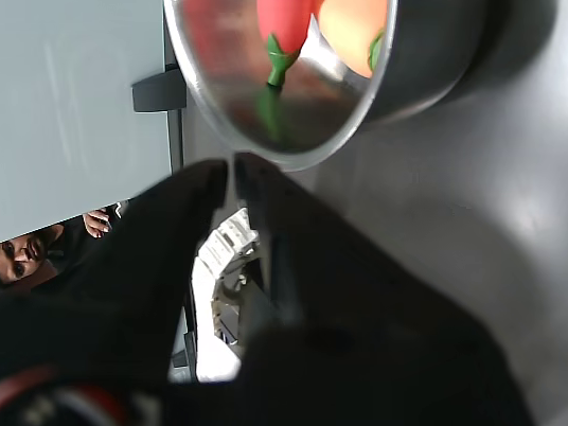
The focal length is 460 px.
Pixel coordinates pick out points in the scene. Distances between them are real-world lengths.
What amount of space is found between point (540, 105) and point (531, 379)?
175 millimetres

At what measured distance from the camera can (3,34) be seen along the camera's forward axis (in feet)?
1.342

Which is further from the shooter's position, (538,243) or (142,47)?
(142,47)

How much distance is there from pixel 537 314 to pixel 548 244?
0.047 metres

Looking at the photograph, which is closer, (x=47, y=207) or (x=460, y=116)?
(x=460, y=116)

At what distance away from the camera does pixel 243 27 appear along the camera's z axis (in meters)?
0.320

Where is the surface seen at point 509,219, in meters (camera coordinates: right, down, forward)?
(0.133, 0.005, 0.242)

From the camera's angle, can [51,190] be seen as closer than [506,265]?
No

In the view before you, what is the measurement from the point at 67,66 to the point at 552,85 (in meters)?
0.499

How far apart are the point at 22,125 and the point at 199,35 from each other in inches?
12.27

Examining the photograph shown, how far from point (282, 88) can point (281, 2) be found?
0.071 metres

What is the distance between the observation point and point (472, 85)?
0.237 meters

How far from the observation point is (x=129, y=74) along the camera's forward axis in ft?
1.722

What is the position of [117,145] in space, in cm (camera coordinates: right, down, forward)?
(-21.8, -8.8, 56.6)

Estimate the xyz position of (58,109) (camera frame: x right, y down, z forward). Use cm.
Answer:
(-27.4, -12.6, 49.5)

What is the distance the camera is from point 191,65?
0.302 metres

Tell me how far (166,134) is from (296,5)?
381mm

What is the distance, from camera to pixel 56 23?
17.30 inches

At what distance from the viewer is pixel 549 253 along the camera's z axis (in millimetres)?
223

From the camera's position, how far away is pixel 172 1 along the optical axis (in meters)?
0.292

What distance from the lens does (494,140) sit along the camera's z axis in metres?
0.236
